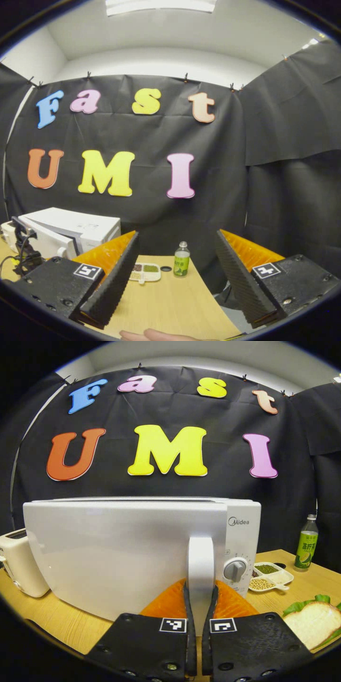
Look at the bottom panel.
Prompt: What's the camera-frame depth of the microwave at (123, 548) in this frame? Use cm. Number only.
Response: 14.6

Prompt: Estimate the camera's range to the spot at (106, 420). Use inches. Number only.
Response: 23.2

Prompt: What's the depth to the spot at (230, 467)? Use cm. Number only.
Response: 61.6

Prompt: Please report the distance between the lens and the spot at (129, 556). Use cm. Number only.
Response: 14.6

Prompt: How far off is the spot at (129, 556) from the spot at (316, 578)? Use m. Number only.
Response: 0.481

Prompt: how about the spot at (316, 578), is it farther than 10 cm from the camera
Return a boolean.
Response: True

